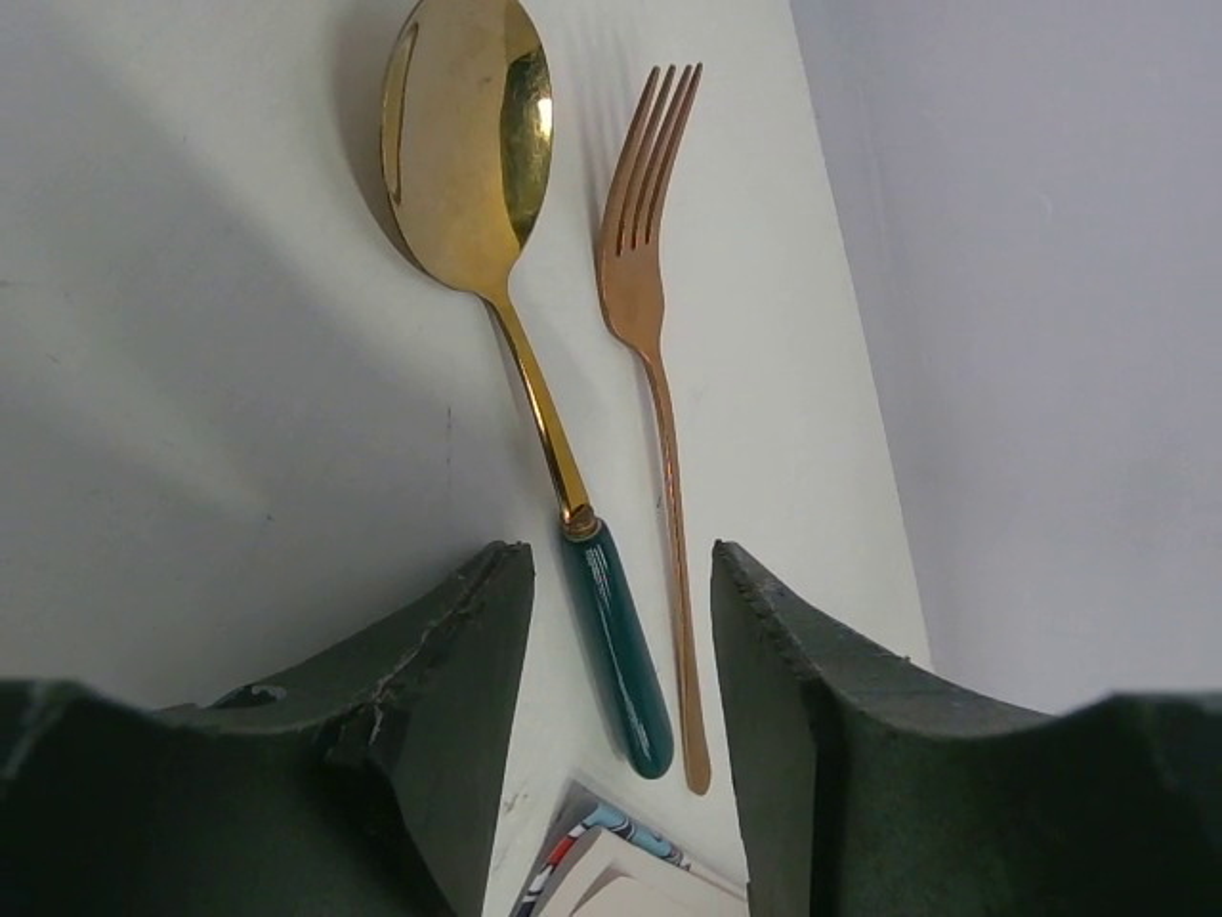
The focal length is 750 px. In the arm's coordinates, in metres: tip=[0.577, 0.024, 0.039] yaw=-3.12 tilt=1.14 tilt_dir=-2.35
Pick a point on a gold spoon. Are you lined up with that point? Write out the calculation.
Gold spoon: pixel (468, 81)
Spot straight below the gripper: (538, 541)
Error right in the picture ~ -0.031 m
Error up in the picture ~ 0.081 m
Picture right, in the arm's axes = (cos(yaw), sin(yaw)) = (cos(-3.12), sin(-3.12)) = (-1.000, -0.022)
Picture up, in the arm's axes = (-sin(yaw), cos(yaw)) = (0.022, -1.000)
Move = error right * picture right + error up * picture up = -0.031 * (-1.000, -0.022) + 0.081 * (0.022, -1.000) = (0.033, -0.080) m
Target = tip + move = (0.577, 0.024) + (0.033, -0.080) = (0.610, -0.056) m
Distance to move = sqrt(0.033**2 + (-0.080)**2) = 0.087 m
Lined up (within 0.02 m)? 0.087 >= 0.02, so no
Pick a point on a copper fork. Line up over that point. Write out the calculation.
Copper fork: pixel (625, 258)
Spot straight below the gripper: (538, 541)
Error right in the picture ~ 0.026 m
Error up in the picture ~ 0.059 m
Picture right, in the arm's axes = (cos(yaw), sin(yaw)) = (cos(-3.12), sin(-3.12)) = (-1.000, -0.022)
Picture up, in the arm's axes = (-sin(yaw), cos(yaw)) = (0.022, -1.000)
Move = error right * picture right + error up * picture up = 0.026 * (-1.000, -0.022) + 0.059 * (0.022, -1.000) = (-0.025, -0.060) m
Target = tip + move = (0.577, 0.024) + (-0.025, -0.060) = (0.552, -0.036) m
Distance to move = sqrt((-0.025)**2 + (-0.060)**2) = 0.065 m
Already lined up (within 0.02 m)? 0.065 >= 0.02, so no
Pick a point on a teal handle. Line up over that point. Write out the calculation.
Teal handle: pixel (631, 686)
Spot straight below the gripper: (538, 541)
Error right in the picture ~ 0.024 m
Error up in the picture ~ -0.042 m
Picture right, in the arm's axes = (cos(yaw), sin(yaw)) = (cos(-3.12), sin(-3.12)) = (-1.000, -0.022)
Picture up, in the arm's axes = (-sin(yaw), cos(yaw)) = (0.022, -1.000)
Move = error right * picture right + error up * picture up = 0.024 * (-1.000, -0.022) + (-0.042) * (0.022, -1.000) = (-0.025, 0.041) m
Target = tip + move = (0.577, 0.024) + (-0.025, 0.041) = (0.552, 0.065) m
Distance to move = sqrt((-0.025)**2 + 0.041**2) = 0.048 m
Already lined up (within 0.02 m)? 0.048 >= 0.02, so no
